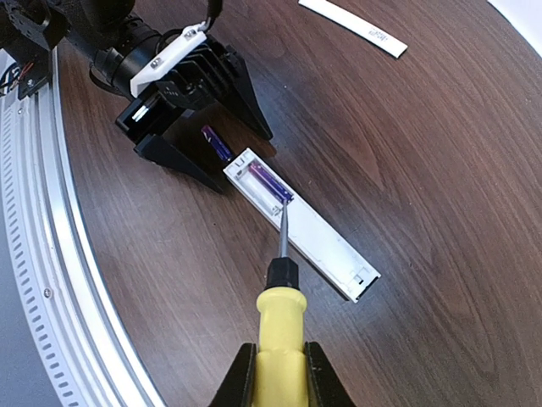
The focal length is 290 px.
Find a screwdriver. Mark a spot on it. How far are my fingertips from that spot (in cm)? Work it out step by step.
Where the fingertips would meet: at (279, 355), depth: about 9.2 cm
Screwdriver: at (281, 362), depth: about 7.6 cm
Ahead = object depth - fingertip depth = 7.6 - 9.2 = -1.6 cm
Right of the fingertips: about 0.0 cm
Down from the fingertips: about -0.7 cm
Straight-line distance = sqrt(ahead^2 + right^2 + down^2) = sqrt((-1.6)^2 + 0.0^2 + (-0.7)^2) = 1.7 cm
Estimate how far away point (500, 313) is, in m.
0.208
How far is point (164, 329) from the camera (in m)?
0.221
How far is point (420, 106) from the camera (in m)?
0.270
